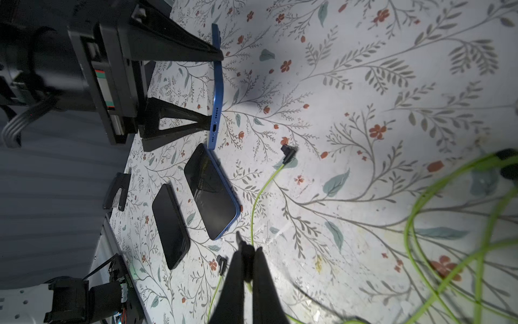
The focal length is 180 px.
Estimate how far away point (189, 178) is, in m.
0.327
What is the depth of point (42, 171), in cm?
49.3
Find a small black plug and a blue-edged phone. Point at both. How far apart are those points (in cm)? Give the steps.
Small black plug: pixel (288, 151), depth ≈ 21.8 cm
Blue-edged phone: pixel (214, 198), depth ≈ 27.7 cm
Offset across the image ≈ 11.9 cm
Depth offset = 27.7 − 21.8 = 5.9 cm
Straight-line distance = √(offset across the image² + depth offset²) = √(11.9² + 5.9²) = 13.3 cm
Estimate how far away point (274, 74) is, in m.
0.258
